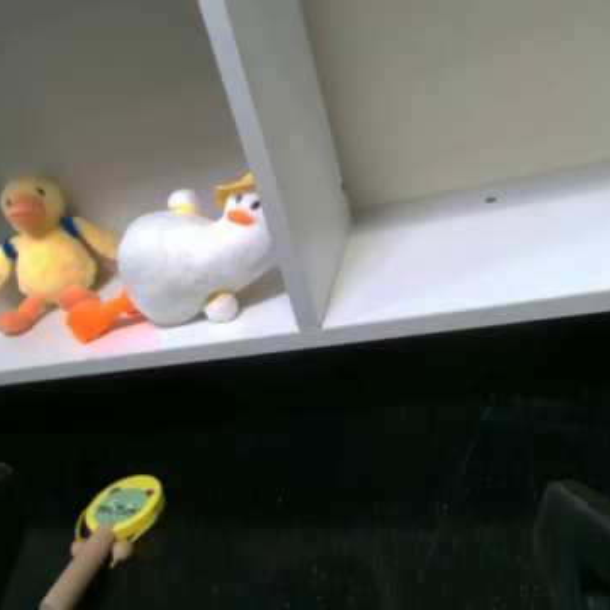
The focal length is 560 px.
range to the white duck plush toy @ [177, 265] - 35.3 centimetres.
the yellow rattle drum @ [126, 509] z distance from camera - 34.9 centimetres.
